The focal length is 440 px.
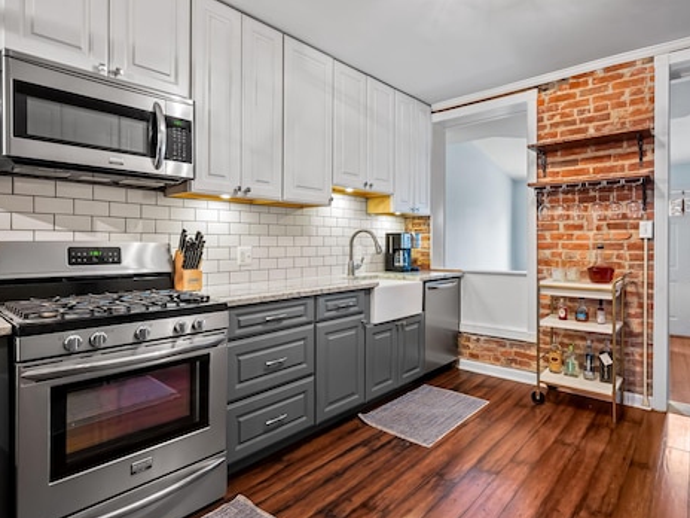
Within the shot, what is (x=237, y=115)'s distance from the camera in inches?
102

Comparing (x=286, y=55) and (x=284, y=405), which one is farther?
(x=286, y=55)

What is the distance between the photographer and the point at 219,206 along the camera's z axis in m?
2.83

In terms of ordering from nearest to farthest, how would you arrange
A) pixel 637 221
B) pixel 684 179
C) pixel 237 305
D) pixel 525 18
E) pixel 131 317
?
pixel 131 317
pixel 237 305
pixel 525 18
pixel 637 221
pixel 684 179

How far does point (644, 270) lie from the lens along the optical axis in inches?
124

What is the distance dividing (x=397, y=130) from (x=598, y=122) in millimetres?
1544

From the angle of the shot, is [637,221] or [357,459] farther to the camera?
[637,221]

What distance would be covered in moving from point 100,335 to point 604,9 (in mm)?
3132

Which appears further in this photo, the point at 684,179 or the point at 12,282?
the point at 684,179

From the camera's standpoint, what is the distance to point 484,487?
2.11m

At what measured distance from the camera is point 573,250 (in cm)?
350

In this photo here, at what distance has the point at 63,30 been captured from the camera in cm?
193

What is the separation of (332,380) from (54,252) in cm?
164

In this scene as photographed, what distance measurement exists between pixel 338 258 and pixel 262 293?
143 cm

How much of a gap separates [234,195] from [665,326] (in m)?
3.08

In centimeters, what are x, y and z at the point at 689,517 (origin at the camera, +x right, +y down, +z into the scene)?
(151, 113, 187)

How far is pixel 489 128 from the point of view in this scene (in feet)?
15.2

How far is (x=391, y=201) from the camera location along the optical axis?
12.5ft

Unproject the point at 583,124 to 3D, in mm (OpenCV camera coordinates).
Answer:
(1848, -1036, 3456)

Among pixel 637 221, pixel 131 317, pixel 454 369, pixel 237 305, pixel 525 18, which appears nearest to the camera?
pixel 131 317

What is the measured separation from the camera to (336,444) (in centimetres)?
258

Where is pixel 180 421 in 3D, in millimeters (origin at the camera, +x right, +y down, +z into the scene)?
(-715, 710, 1889)

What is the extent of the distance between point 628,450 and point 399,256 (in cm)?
222
